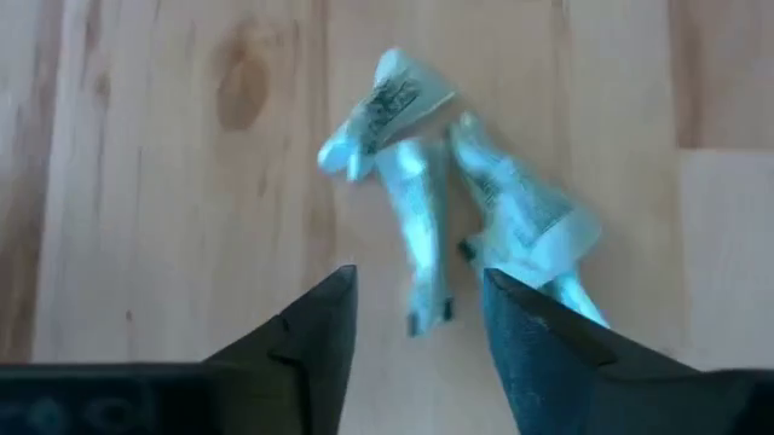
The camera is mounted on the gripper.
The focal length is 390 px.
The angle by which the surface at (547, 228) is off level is 14 degrees.
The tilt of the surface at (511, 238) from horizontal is 35 degrees.
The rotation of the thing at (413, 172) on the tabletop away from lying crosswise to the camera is 87 degrees.
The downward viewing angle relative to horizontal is 83 degrees.
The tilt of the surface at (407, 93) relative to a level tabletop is 18 degrees.
